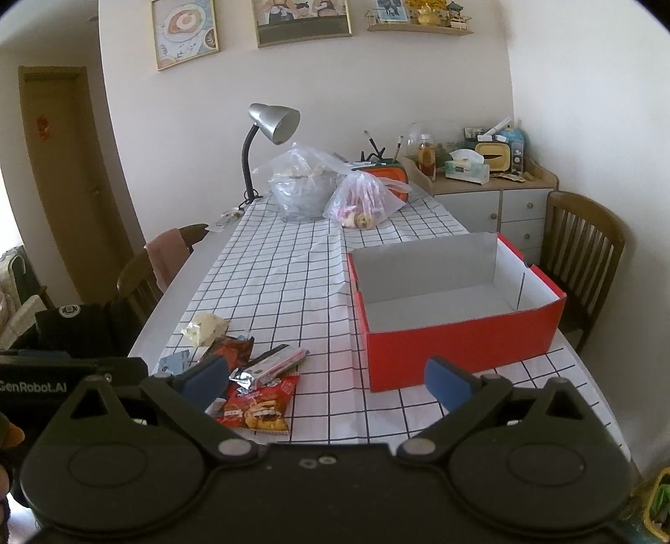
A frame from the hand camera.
[request] How far is the silver foil packet at <268, 366> from where the picture was taken?
[reply] ~16.0 in
[request] How far into the scene is the cluttered cabinet at <490, 192>, counting from the camera?
[reply] ~39.4 in
[request] what depth is the red biscuit packet at <259, 404> at
[reply] ~14.1 in
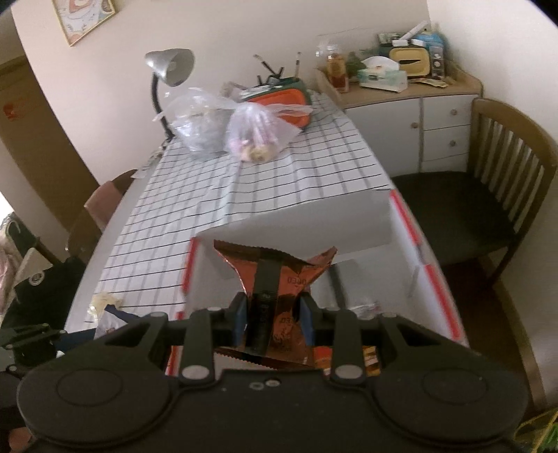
[request] How far is the box at <307, 223> from where the picture was taken?
[reply] ~13.4 in
[request] How far into the scene is the foil pack at <279, 278>, counting from the camera?
[reply] ~5.0 in
[request] what depth is pixel <121, 133> at
[reply] ~40.7 in
